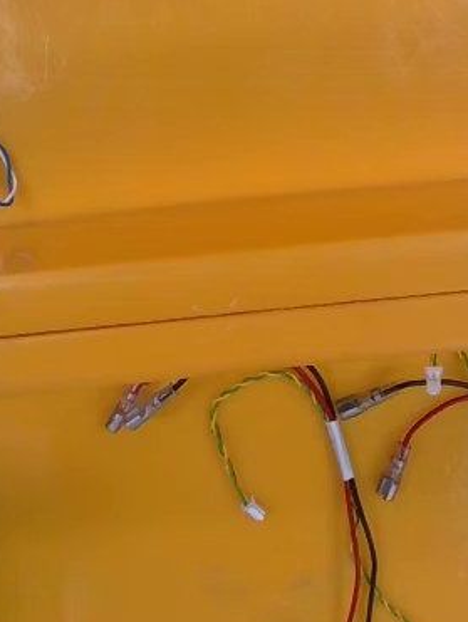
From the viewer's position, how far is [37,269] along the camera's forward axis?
0.533 ft

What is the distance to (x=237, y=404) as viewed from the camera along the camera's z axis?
235 mm

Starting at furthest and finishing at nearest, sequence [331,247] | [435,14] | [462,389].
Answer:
[462,389], [435,14], [331,247]

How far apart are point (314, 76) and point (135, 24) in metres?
0.056

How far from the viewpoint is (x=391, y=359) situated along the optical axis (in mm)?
231

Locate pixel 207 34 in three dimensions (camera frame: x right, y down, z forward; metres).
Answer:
(-0.008, -0.083, 0.202)

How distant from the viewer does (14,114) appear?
0.683 ft

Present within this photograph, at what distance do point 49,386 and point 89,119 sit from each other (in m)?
0.089

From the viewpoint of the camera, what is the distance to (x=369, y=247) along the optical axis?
0.158m

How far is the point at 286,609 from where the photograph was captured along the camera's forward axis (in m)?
0.259

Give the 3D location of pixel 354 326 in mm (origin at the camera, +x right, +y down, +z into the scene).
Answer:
(30, 4, 162)

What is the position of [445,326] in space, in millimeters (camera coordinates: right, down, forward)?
(52, 4, 162)

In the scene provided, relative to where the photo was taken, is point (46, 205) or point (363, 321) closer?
point (363, 321)

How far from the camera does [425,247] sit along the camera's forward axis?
158 mm

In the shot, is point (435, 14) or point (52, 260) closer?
point (52, 260)

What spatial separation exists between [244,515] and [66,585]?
0.077 meters

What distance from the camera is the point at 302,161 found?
0.213 metres

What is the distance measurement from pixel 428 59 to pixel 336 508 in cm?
15.9

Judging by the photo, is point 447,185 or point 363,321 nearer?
point 363,321

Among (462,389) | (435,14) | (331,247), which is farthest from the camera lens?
(462,389)

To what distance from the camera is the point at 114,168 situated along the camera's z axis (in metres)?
0.213

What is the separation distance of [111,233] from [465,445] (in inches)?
5.81

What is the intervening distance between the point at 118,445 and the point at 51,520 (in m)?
0.042
